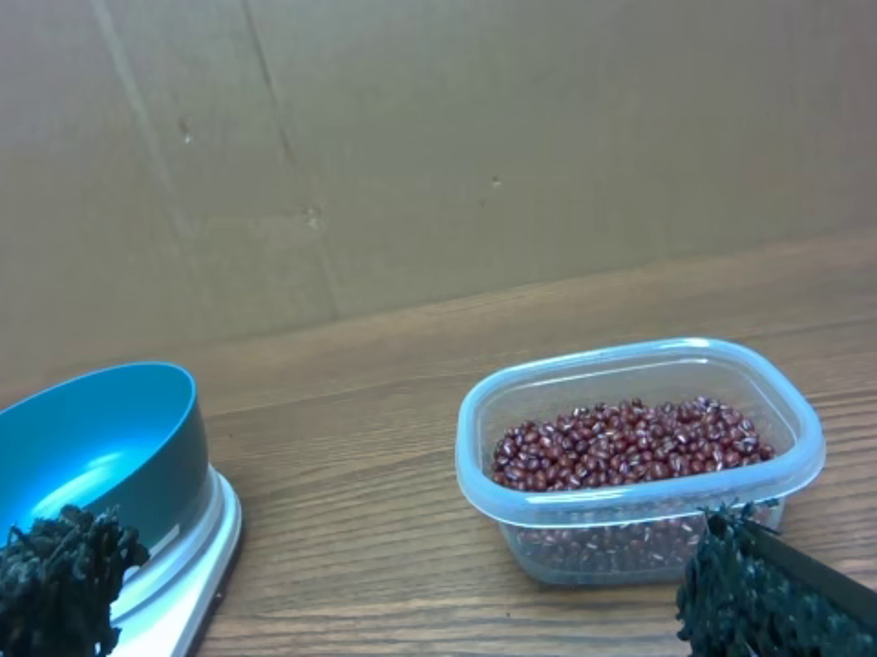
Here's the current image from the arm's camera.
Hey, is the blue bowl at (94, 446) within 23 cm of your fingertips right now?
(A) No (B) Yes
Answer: A
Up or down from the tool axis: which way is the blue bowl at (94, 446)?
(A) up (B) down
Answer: B
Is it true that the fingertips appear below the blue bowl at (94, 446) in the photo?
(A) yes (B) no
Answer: A
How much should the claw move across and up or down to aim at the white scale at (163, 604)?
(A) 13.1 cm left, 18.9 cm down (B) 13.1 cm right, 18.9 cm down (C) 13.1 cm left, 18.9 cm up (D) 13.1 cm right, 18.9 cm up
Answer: A
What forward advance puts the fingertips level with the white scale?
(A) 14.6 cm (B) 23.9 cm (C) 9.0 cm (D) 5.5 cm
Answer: A
